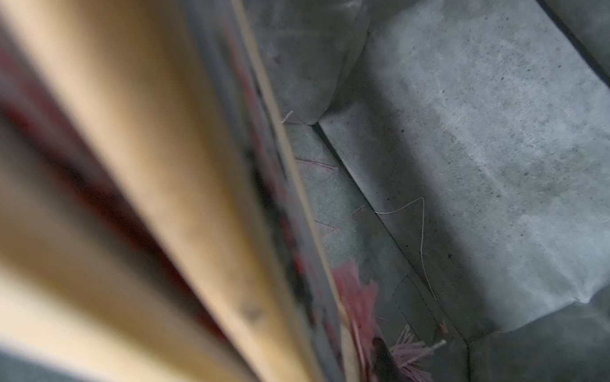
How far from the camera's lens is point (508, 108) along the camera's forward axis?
0.207m

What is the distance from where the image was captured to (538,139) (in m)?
0.200

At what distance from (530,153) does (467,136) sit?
45 mm

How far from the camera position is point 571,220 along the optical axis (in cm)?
19.7

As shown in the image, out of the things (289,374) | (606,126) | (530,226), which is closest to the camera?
(289,374)

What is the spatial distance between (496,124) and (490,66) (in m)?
0.040

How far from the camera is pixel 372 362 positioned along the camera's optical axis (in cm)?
8.2

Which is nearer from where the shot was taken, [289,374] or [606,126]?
[289,374]

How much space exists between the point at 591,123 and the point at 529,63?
55 mm

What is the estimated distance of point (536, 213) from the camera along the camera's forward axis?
0.210 m

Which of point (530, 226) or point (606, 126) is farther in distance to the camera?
point (530, 226)

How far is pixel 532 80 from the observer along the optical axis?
7.64 inches

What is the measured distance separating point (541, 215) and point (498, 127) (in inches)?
2.72

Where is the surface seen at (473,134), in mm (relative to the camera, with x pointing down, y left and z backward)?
(-42, -134, -225)

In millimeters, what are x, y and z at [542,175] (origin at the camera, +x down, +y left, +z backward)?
(-11, -175, -203)

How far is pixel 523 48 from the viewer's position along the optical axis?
192mm

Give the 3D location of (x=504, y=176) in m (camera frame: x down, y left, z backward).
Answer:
(-0.010, -0.155, -0.219)

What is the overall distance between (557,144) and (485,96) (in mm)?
58

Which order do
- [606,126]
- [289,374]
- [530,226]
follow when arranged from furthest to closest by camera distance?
[530,226], [606,126], [289,374]

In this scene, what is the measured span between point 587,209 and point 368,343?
208 millimetres

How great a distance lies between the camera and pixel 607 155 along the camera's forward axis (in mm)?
178

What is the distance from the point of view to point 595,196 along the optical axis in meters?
0.186
